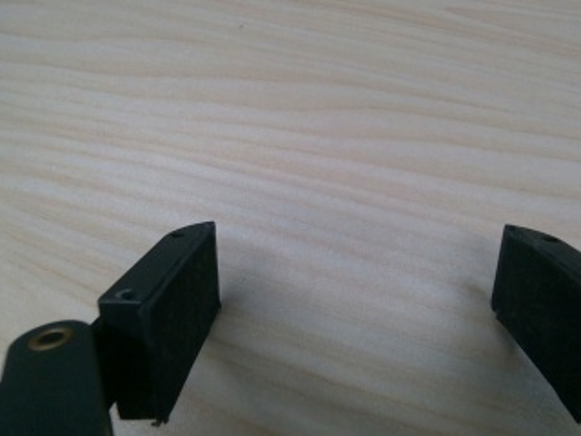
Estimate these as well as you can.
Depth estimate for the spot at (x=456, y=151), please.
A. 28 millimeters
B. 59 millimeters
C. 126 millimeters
C.
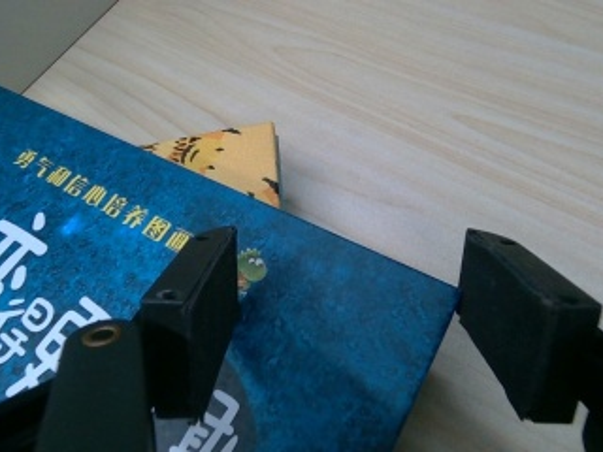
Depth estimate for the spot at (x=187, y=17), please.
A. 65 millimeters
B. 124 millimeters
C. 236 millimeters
C.
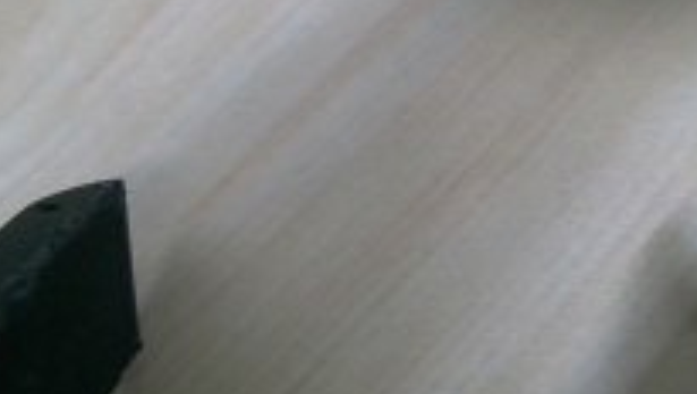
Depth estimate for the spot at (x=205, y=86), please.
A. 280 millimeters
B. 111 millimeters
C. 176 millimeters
B.
